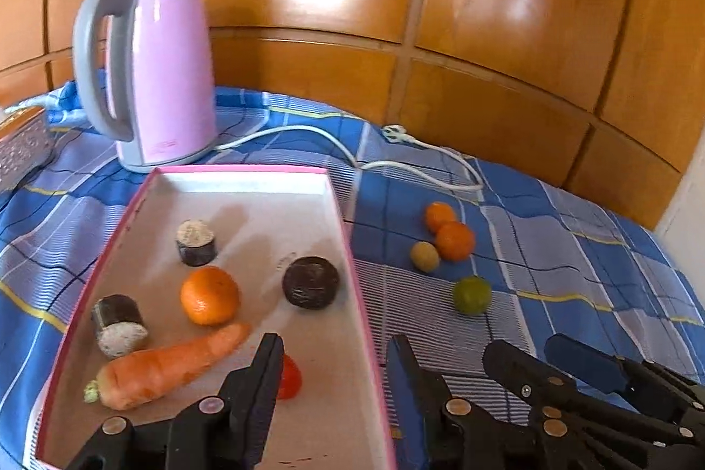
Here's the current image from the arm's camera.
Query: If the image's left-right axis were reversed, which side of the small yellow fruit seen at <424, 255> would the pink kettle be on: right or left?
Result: right
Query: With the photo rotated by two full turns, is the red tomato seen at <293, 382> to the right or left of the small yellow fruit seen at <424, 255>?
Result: left
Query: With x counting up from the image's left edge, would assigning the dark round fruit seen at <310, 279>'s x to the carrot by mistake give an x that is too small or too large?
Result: too large
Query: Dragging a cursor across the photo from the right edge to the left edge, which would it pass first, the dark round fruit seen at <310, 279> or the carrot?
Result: the dark round fruit
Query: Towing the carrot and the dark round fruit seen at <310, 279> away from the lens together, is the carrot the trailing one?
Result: yes
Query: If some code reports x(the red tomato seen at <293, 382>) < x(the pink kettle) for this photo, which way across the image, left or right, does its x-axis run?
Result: left
